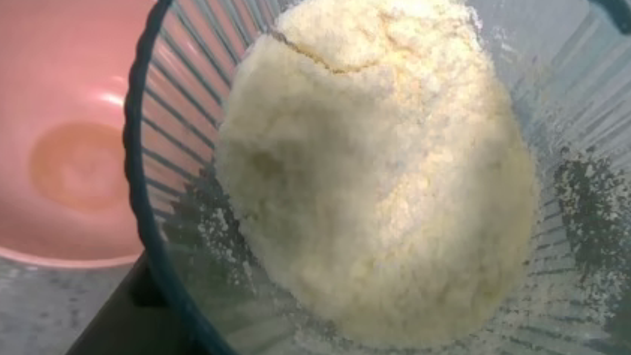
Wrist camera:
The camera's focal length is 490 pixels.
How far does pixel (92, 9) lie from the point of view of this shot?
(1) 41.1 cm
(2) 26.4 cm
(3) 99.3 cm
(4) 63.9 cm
(2)
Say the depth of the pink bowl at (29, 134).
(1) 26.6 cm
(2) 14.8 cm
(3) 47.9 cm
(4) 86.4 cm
(1)
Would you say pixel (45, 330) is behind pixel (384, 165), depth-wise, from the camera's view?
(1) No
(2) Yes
(2)
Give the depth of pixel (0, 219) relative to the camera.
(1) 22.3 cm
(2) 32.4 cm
(1)
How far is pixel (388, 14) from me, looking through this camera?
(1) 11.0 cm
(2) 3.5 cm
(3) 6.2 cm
(1)
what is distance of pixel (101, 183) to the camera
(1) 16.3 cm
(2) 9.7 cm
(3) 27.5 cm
(3)
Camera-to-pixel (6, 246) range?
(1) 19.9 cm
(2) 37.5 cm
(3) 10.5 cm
(1)
